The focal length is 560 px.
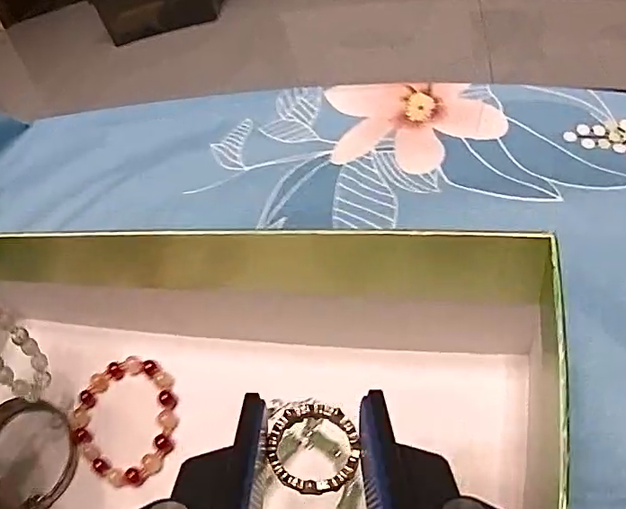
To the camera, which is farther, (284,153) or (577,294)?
(284,153)

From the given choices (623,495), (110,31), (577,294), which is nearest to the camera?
(623,495)

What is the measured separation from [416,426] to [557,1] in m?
1.439

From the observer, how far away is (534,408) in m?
0.176

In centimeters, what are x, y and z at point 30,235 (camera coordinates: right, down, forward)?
(-12.1, -0.9, 21.6)

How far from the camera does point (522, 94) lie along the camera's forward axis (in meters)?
0.316

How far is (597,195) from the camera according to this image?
0.258 m

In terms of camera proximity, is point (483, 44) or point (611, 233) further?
point (483, 44)

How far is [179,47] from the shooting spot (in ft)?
4.905

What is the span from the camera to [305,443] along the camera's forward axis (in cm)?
20.9

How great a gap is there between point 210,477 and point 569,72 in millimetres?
1215

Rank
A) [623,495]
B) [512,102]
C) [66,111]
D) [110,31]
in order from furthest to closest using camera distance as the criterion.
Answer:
[110,31] → [66,111] → [512,102] → [623,495]

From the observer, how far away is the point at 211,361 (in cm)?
24.2

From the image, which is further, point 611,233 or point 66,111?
point 66,111

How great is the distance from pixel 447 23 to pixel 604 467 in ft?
4.264

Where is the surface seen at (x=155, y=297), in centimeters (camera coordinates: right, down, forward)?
(-6.8, 1.8, 23.1)

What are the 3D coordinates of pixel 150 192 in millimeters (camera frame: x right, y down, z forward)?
(-101, -39, 334)

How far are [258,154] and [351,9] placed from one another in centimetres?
124.6

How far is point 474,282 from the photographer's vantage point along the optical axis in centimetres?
18.1

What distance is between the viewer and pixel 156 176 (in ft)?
1.120

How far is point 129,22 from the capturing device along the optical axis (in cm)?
157.0

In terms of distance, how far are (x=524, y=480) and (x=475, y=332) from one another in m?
0.059

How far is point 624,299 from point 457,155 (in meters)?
0.126
